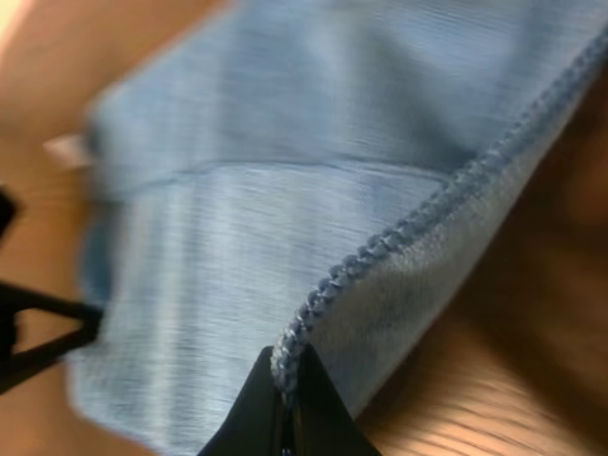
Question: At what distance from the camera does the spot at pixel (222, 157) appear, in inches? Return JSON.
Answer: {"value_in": 7.3}

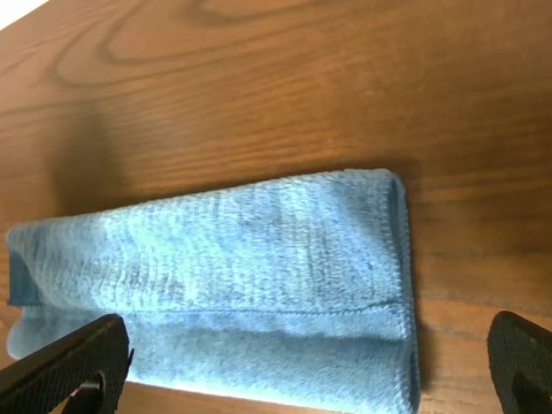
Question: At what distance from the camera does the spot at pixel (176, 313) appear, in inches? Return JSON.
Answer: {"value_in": 8.9}

